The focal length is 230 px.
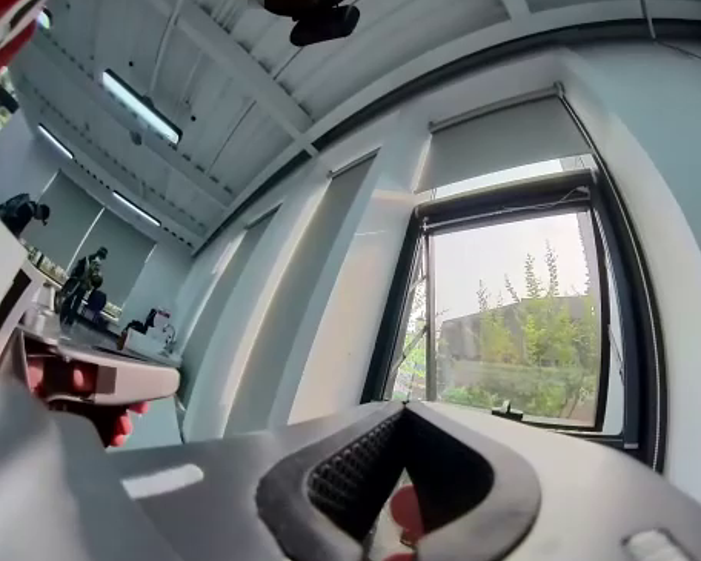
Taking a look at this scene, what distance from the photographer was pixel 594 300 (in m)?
0.512

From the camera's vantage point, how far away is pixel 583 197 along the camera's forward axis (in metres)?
0.497

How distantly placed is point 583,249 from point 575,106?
2.209 feet

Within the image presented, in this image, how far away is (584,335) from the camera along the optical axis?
1.699 ft

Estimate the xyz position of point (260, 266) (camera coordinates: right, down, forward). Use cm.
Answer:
(-54.5, -8.4, 142.2)

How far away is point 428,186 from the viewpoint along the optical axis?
94.2cm

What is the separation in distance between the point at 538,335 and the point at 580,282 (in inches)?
9.55

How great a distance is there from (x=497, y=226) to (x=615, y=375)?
0.678 m

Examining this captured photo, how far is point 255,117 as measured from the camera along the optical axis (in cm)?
192.3

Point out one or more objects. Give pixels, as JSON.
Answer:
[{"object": "glass", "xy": [523, 325]}]

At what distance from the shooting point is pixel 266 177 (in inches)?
91.58

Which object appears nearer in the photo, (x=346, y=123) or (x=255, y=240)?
(x=346, y=123)

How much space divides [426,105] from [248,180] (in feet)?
7.811

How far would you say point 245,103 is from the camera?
1.811 metres

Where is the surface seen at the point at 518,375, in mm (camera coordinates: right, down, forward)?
(593, 350, 660)

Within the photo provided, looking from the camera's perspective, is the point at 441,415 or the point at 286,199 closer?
the point at 441,415

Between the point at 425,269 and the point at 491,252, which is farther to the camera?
the point at 425,269

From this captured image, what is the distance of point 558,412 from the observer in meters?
0.524
